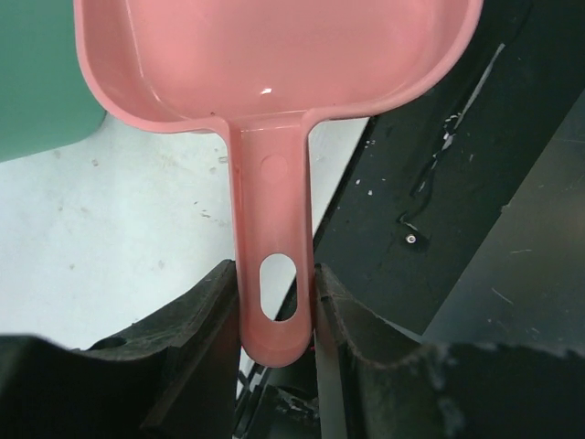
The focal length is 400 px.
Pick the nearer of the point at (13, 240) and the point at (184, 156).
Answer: The point at (184, 156).
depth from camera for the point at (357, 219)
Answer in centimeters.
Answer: About 37.0 cm.
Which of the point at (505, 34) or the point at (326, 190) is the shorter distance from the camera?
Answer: The point at (505, 34).
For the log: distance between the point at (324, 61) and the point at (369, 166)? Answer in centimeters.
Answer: About 20.7 cm.
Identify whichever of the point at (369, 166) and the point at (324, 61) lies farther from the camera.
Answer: The point at (369, 166).
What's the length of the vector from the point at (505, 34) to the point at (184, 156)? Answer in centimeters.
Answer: About 29.4 cm.
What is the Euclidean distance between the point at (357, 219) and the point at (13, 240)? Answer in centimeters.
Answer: About 41.2 cm.
